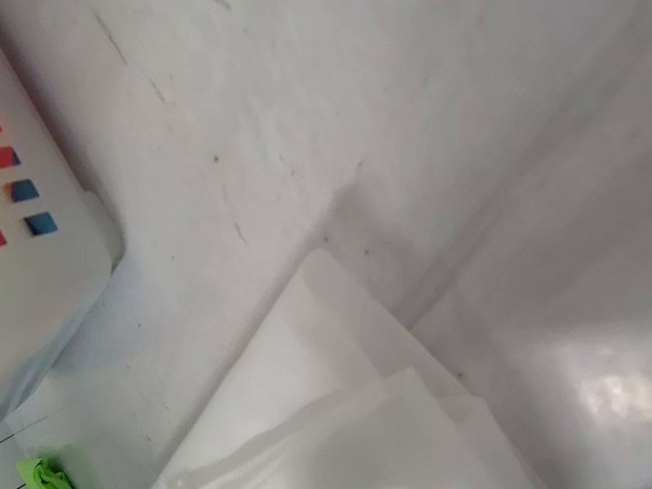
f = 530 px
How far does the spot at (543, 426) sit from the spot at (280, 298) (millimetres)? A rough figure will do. 67
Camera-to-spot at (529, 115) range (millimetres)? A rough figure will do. 69
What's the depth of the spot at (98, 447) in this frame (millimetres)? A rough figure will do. 374
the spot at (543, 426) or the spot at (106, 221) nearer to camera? spot at (543, 426)
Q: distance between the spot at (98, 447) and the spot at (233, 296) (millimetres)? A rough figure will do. 269
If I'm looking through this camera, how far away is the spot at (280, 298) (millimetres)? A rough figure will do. 131
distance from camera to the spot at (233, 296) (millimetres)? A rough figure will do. 155
